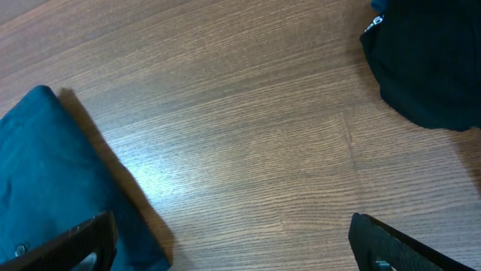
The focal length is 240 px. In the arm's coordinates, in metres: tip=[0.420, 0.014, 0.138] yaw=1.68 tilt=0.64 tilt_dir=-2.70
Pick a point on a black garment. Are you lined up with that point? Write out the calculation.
Black garment: at (422, 45)
Where the gripper would land if lowered vertically: (274, 195)
Error right in the picture: about 0.127 m
Error up in the picture: about 0.125 m
Picture right, in the arm's axes = (cos(yaw), sin(yaw)) = (cos(1.68), sin(1.68)) = (-0.109, 0.994)
Picture up, in the arm's axes = (-sin(yaw), cos(yaw)) = (-0.994, -0.109)
Move = error right * picture right + error up * picture up = 0.127 * (-0.109, 0.994) + 0.125 * (-0.994, -0.109) = (-0.138, 0.113) m
New position = tip + move = (0.420, 0.014) + (-0.138, 0.113) = (0.282, 0.127) m
Length of the move = sqrt((-0.138)^2 + 0.113^2) = 0.178 m
Lined up (within 0.02 m)? 0.178 >= 0.02, so no
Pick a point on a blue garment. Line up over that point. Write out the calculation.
Blue garment: at (58, 187)
Where the gripper would land if lowered vertically: (274, 195)
Error right in the picture: about -0.246 m
Error up in the picture: about 0.003 m
Picture right, in the arm's axes = (cos(yaw), sin(yaw)) = (cos(1.68), sin(1.68)) = (-0.109, 0.994)
Picture up, in the arm's axes = (-sin(yaw), cos(yaw)) = (-0.994, -0.109)
Move = error right * picture right + error up * picture up = -0.246 * (-0.109, 0.994) + 0.003 * (-0.994, -0.109) = (0.024, -0.245) m
New position = tip + move = (0.420, 0.014) + (0.024, -0.245) = (0.444, -0.231) m
Length of the move = sqrt(0.024^2 + (-0.245)^2) = 0.246 m
Lined up before moving (within 0.02 m)? 0.246 >= 0.02, so no
